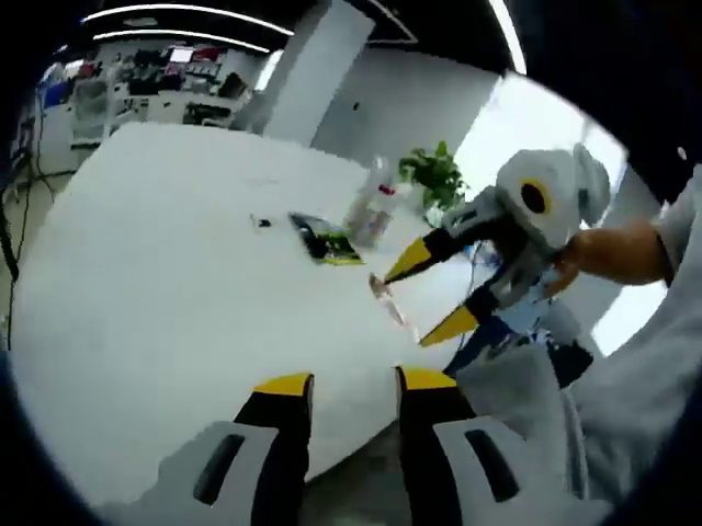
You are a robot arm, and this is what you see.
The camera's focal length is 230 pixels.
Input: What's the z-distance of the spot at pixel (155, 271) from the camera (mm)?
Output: 198
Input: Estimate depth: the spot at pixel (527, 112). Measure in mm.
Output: 1572
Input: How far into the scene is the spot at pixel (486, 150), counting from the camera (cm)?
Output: 198.0
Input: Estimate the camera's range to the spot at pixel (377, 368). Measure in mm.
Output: 268
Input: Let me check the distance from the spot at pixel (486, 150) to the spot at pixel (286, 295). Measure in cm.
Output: 256.9
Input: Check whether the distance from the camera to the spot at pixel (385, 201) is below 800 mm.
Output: Yep
